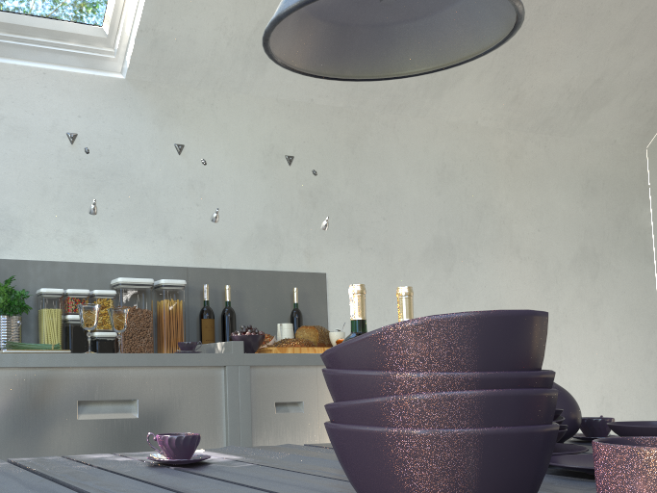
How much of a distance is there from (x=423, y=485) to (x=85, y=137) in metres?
3.30

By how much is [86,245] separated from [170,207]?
0.46 metres

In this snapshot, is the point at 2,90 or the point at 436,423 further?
the point at 2,90

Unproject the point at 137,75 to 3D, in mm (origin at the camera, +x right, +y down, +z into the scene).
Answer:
(-892, -807, 3937)

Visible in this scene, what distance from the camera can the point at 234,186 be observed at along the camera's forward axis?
4144 mm

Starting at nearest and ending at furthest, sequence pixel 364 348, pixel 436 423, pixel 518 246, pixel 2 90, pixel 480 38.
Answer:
pixel 436 423 < pixel 364 348 < pixel 480 38 < pixel 2 90 < pixel 518 246

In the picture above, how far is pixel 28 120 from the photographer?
11.9ft

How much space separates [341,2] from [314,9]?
50 millimetres

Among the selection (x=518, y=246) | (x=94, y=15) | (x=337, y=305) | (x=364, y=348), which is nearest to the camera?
(x=364, y=348)

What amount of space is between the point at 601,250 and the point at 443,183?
121 cm

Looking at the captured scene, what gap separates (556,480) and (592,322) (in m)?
4.22

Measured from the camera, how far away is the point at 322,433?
3571 millimetres

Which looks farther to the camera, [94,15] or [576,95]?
[576,95]

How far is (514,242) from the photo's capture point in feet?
16.6

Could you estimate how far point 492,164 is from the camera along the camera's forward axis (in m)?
5.07

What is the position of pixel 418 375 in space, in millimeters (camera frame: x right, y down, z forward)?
(78, 115, 767)

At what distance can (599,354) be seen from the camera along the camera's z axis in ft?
17.4

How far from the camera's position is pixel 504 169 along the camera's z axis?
511 centimetres

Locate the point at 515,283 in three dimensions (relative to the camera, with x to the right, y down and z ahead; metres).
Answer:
(1.04, 0.22, 5.03)

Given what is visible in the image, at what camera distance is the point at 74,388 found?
302 cm

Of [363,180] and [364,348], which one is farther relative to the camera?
[363,180]

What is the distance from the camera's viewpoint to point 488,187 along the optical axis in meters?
5.03

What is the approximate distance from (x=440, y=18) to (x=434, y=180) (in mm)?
3206
